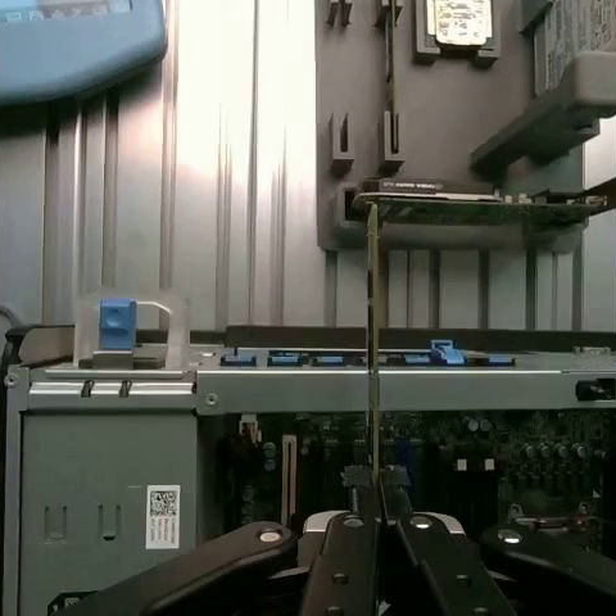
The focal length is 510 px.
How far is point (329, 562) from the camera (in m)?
0.088
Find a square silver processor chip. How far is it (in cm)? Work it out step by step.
Location: (456, 22)
Edge pixels: (427, 23), (492, 23)
Span in pixels = 492 - 427 = 65 px
Physical span ≈ 4.9 cm
Distance = focal length × physical span / span in pixels = 510 × 4.9 / 65 = 38.4 cm
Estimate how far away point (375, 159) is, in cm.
37.2
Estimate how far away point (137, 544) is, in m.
0.200
